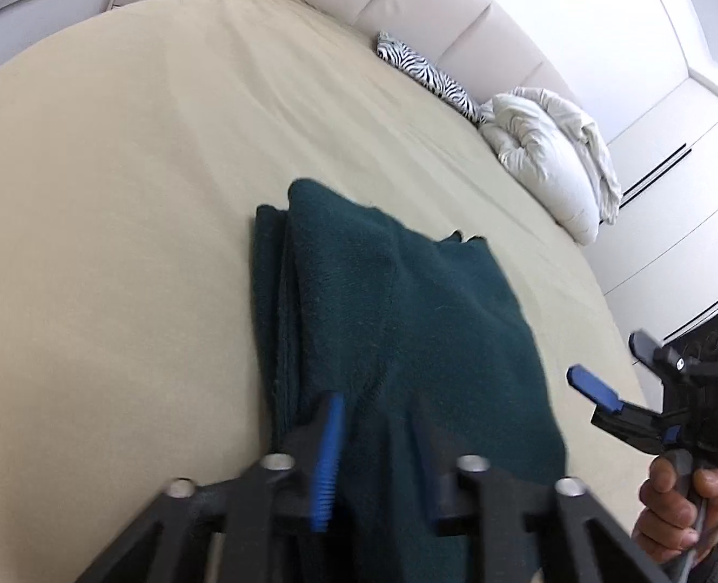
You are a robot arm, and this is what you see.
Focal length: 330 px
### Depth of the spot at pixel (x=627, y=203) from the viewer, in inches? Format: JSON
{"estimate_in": 71.2}

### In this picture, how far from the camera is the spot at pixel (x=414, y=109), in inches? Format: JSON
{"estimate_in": 27.6}

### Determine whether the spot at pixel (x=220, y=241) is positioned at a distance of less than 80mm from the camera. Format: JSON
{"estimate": false}

